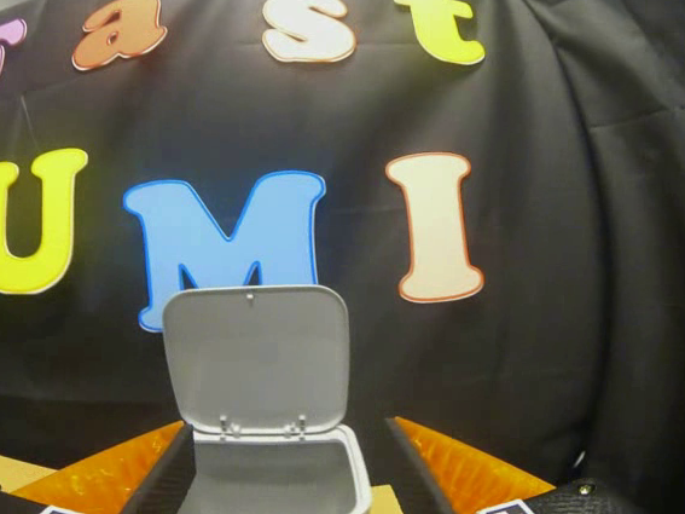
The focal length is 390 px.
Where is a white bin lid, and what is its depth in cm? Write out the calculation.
Position in the image: (256, 338)
Edge pixels: (167, 359), (348, 359)
Size in the image = 348 - 167 = 181 px
Physical size: about 19.0 cm
Depth = focal length * physical size / size in the image = 390 * 19.0 / 181 = 40.9 cm
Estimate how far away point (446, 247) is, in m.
0.665
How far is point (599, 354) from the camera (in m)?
0.608
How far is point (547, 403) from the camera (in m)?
0.639
